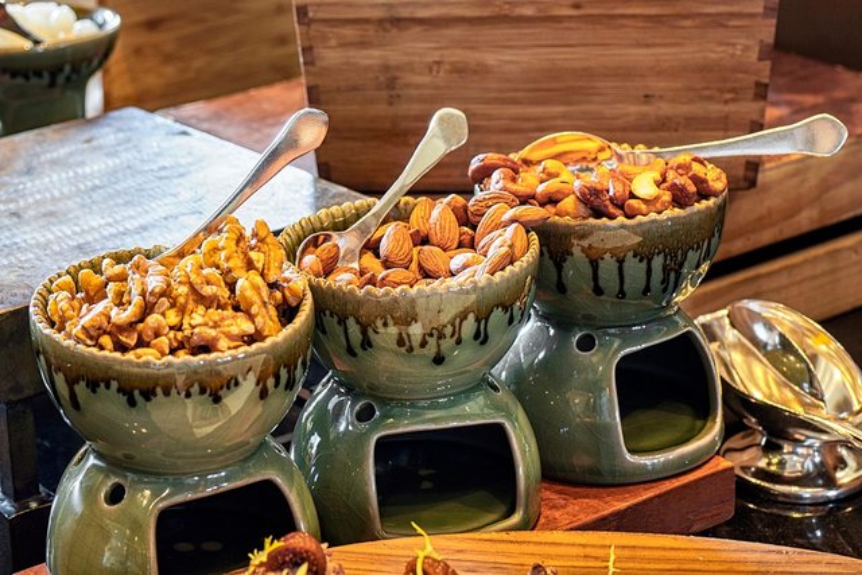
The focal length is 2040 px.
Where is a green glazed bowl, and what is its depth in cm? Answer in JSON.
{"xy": [170, 391], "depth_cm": 88.9}
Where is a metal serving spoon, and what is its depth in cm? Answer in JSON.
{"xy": [746, 144], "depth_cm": 107.0}
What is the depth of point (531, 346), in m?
1.093
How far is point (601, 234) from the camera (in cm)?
103.0
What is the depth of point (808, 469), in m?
1.204
